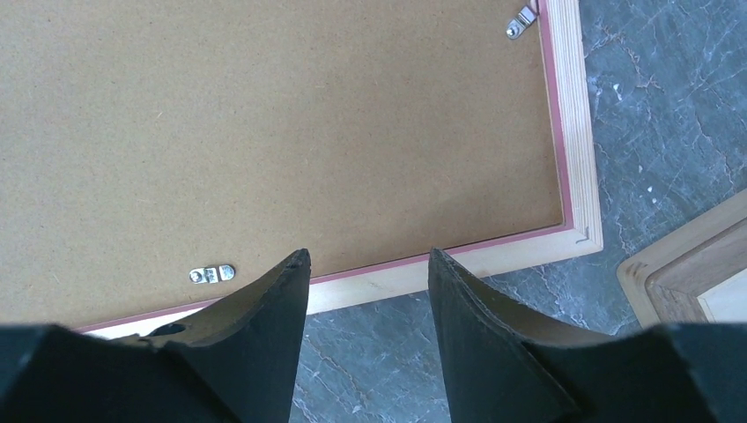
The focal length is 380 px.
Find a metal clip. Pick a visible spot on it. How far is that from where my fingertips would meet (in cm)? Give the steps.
Where the fingertips would meet: pixel (368, 256), depth ≈ 14.9 cm
Metal clip: pixel (210, 275), depth ≈ 19.3 cm
Forward = object depth − fingertip depth = 19.3 − 14.9 = 4.4 cm
Right of the fingertips ≈ -8.1 cm
Down from the fingertips ≈ 1.5 cm
Straight-line distance = √(forward² + right² + down²) = √(4.4² + (-8.1)² + 1.5²) = 9.3 cm
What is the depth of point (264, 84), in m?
0.18
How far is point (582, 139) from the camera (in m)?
0.19
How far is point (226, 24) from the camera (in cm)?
17.6
